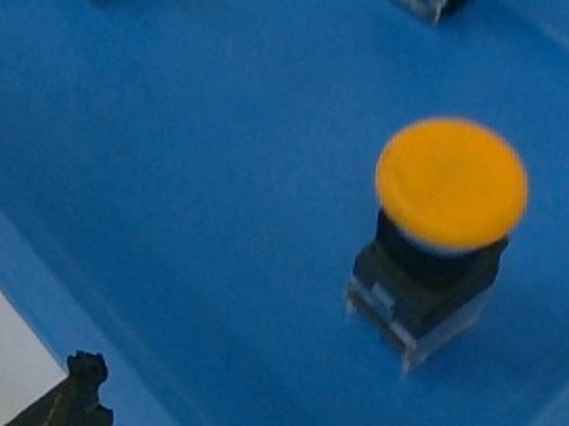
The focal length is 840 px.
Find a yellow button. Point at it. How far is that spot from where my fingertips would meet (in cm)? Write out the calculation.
Where the fingertips would meet: at (448, 401), depth ≈ 10.1 cm
Yellow button: at (452, 183), depth ≈ 20.3 cm
Ahead = object depth - fingertip depth = 20.3 - 10.1 = 10.2 cm
Right of the fingertips ≈ 1.0 cm
Down from the fingertips ≈ -3.0 cm
Distance = √(ahead² + right² + down²) = √(10.2² + 1.0² + (-3.0)²) = 10.7 cm
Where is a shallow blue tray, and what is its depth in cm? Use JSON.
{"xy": [148, 158], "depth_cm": 29.4}
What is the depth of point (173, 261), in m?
0.269
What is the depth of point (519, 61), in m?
0.343
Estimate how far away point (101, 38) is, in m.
0.330
